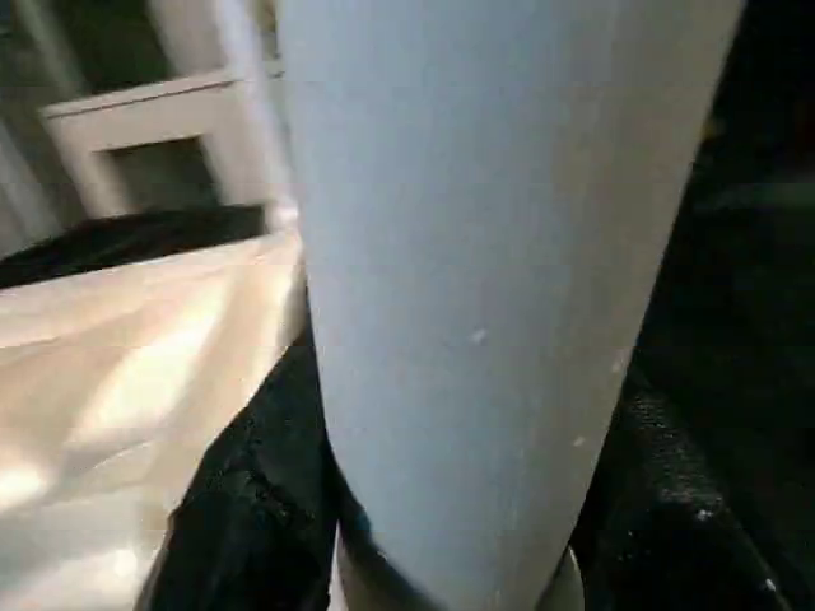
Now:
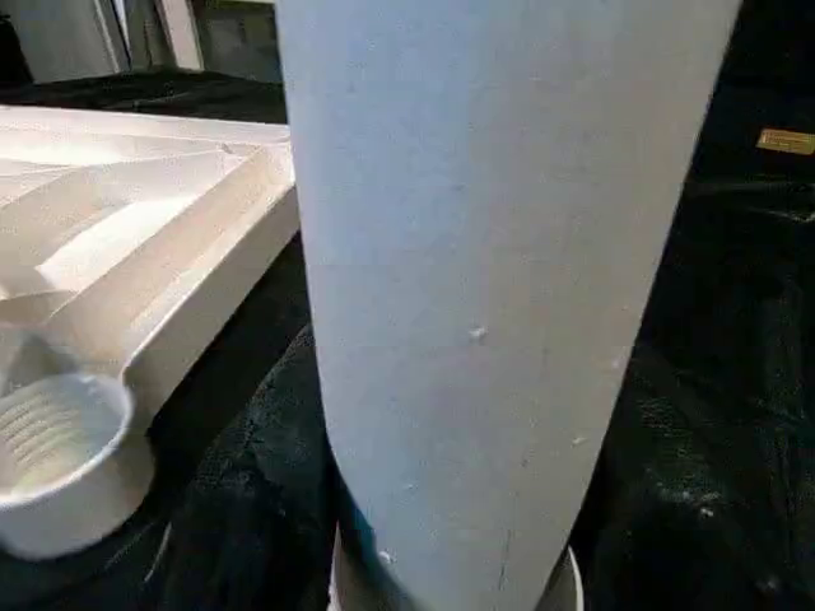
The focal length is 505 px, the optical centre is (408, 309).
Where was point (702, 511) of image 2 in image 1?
on the gripper
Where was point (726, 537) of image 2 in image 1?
on the gripper
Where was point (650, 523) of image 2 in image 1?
on the gripper
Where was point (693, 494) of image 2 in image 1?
on the gripper
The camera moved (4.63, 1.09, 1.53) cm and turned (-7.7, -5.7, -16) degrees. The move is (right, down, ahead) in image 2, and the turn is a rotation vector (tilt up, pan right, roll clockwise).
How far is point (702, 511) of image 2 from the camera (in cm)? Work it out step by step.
In image 1: it moves with the camera, so can't triangulate
Depth ≈ 6.0 cm
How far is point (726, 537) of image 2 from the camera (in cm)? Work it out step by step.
In image 1: it moves with the camera, so can't triangulate
Depth ≈ 5.7 cm
